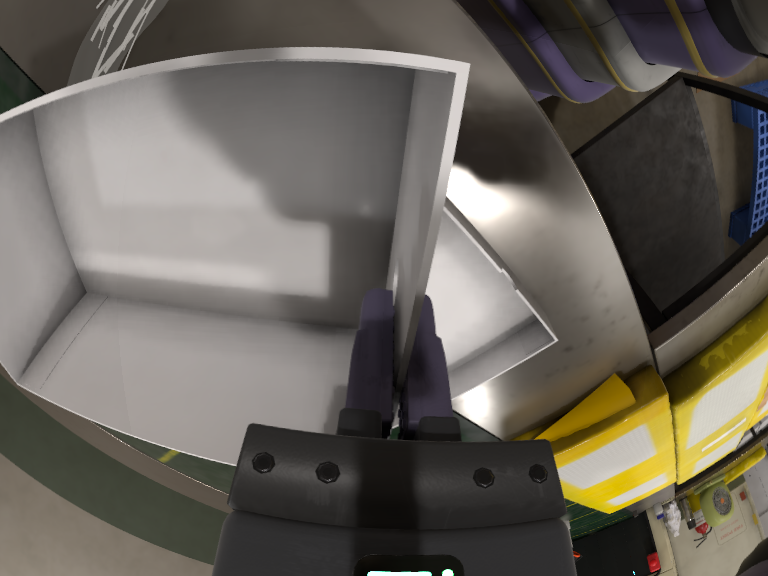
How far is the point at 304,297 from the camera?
0.219 m

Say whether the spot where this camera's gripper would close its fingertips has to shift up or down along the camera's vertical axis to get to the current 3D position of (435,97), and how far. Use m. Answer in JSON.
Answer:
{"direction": "up", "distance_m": 0.051}

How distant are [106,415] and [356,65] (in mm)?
239

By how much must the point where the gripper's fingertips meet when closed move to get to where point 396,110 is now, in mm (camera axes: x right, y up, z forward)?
(1, 92, 17)

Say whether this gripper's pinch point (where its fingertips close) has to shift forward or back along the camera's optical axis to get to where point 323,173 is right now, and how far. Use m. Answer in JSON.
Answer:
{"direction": "forward", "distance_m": 0.038}

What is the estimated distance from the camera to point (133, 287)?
0.719 feet

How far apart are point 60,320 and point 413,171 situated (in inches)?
11.78

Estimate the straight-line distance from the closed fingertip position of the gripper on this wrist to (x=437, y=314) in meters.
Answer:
0.175

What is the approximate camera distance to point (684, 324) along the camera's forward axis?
12.62 inches

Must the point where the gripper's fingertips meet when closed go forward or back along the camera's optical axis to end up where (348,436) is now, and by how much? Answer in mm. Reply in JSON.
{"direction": "back", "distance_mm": 64}

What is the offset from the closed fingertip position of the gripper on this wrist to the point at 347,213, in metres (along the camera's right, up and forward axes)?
(-0.025, 0.048, 0.052)

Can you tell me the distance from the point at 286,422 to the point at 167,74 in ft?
0.662

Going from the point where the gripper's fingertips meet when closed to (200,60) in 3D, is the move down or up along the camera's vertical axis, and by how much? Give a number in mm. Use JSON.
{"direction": "up", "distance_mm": 48}

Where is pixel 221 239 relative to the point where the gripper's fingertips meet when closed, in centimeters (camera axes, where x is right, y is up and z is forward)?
(-10.6, 3.7, 6.3)

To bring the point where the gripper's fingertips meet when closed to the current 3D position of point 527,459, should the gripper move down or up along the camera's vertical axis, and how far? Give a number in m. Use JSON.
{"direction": "down", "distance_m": 0.030}

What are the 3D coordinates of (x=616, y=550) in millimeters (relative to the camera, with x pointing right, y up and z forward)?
(1312, -1481, 1181)

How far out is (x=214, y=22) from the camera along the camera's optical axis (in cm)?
15.4

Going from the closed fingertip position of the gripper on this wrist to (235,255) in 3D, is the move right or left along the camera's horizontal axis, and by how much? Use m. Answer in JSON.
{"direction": "left", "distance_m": 0.099}

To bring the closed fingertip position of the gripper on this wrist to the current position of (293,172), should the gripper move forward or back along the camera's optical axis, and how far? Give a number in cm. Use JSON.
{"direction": "forward", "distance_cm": 3.8}

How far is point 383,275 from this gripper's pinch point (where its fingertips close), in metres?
0.078
